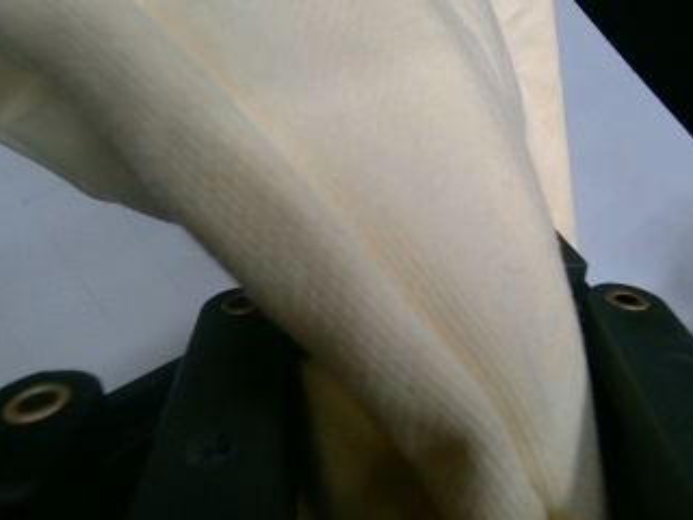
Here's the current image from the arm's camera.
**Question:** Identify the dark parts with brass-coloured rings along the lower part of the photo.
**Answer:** They are parts of the robot's gripper.

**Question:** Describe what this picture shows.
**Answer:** A cream-coloured cloth hangs between the dark jaws of a gripper, with a pale, plain surface behind it.

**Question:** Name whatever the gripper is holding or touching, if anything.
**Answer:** A cream-coloured cloth

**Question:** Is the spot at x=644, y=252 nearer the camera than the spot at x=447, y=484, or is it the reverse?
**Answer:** Closer: the spot at x=447, y=484

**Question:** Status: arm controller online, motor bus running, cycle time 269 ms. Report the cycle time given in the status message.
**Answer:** 269 ms

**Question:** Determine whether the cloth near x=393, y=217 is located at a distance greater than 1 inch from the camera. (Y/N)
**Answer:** Y

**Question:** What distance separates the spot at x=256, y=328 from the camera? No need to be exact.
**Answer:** Its depth is about 3 inches.

